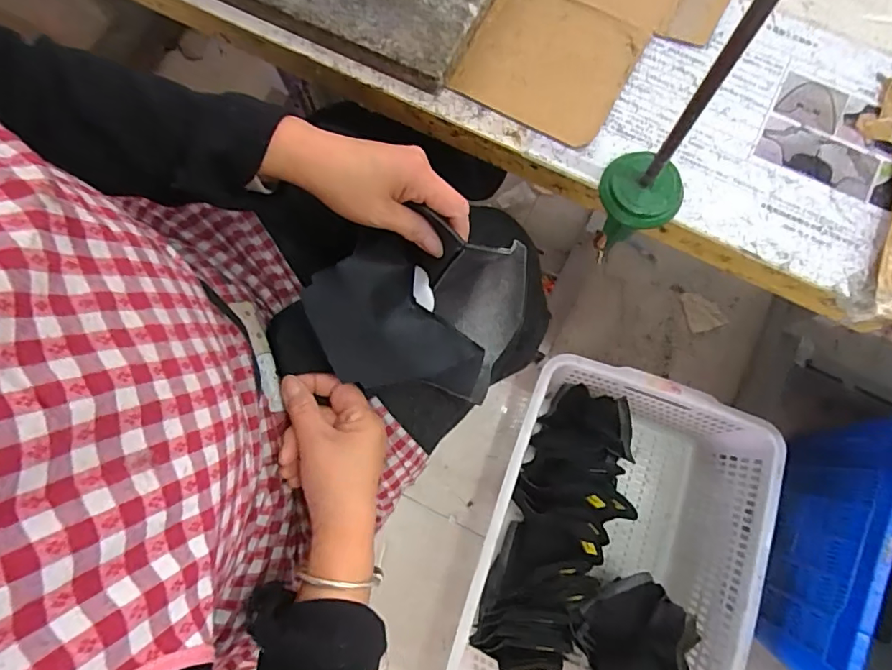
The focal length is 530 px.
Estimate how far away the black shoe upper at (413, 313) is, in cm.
42.6
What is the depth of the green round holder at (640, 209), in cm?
42.2
